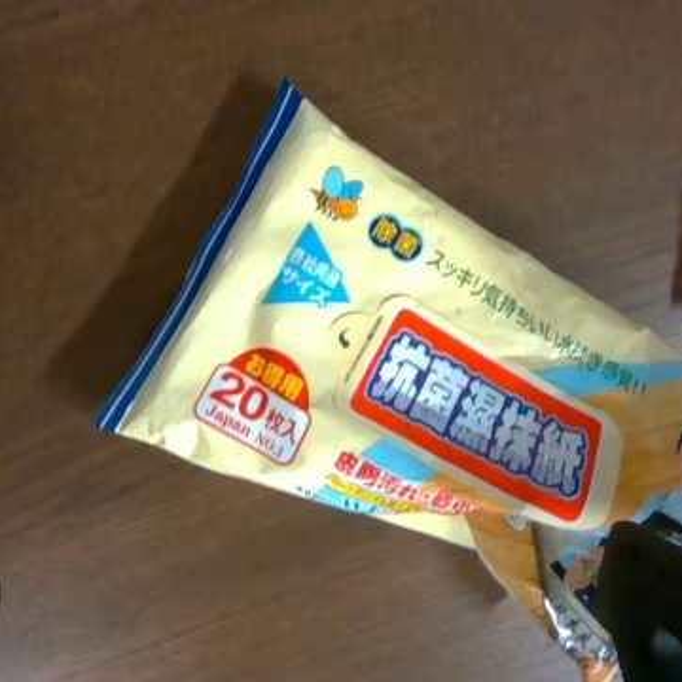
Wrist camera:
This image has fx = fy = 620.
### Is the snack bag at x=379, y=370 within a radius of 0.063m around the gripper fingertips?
no

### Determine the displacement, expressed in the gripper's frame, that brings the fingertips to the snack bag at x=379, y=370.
0.028m right, 0.032m down, 0.119m forward

